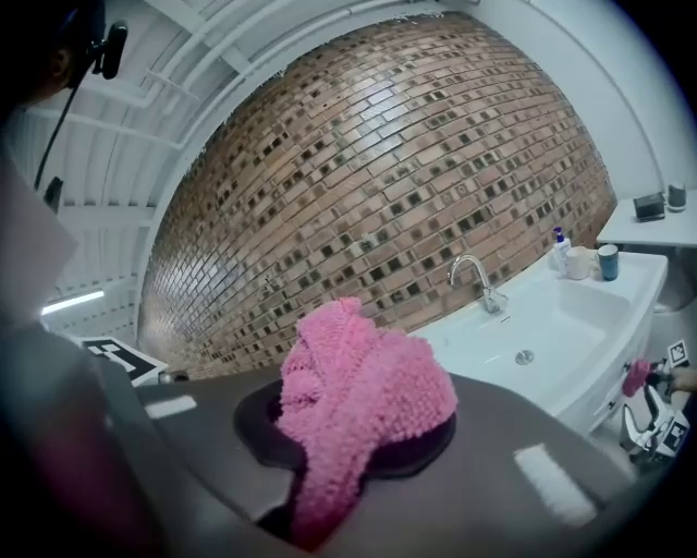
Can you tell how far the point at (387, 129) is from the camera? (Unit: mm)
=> 532 millimeters
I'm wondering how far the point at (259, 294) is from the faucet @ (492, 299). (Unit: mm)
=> 1031 millimeters
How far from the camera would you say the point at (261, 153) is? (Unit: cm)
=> 65.9 centimeters
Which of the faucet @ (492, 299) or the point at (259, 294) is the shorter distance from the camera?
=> the faucet @ (492, 299)
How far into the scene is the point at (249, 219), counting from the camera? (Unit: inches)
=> 28.8 inches
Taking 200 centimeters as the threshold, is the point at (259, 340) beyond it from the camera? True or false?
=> false
